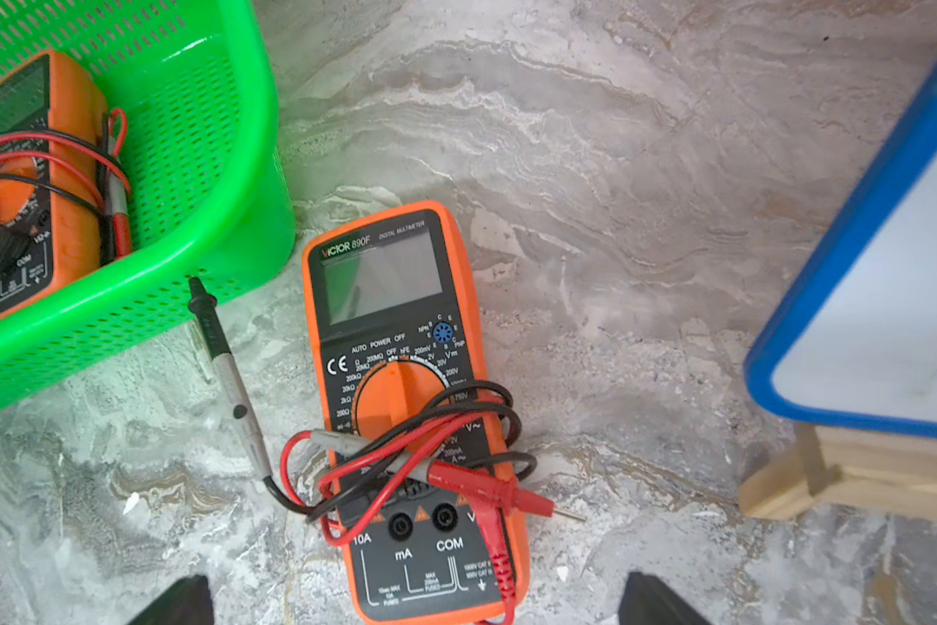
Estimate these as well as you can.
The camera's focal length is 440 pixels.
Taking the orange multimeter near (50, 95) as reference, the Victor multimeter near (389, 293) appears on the right side in the photo.
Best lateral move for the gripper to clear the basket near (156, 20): right.
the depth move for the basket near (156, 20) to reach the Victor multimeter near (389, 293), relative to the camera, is closer
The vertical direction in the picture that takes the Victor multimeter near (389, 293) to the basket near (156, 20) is up.
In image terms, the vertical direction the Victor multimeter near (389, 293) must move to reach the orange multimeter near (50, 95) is up.
